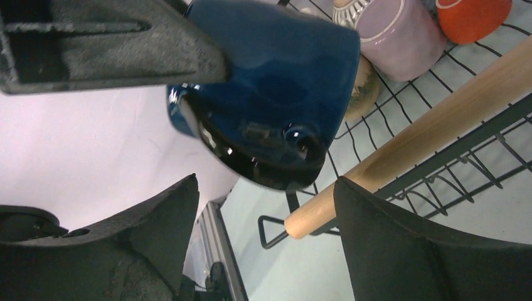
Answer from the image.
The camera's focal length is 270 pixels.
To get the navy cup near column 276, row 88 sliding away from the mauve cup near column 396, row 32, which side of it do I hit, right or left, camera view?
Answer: right
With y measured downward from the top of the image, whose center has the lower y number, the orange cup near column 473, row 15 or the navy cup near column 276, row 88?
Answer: the orange cup
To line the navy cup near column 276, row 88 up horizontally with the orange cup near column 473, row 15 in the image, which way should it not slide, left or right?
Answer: left
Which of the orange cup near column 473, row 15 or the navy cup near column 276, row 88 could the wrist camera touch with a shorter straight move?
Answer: the navy cup
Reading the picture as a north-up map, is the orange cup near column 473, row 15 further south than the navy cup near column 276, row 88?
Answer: no
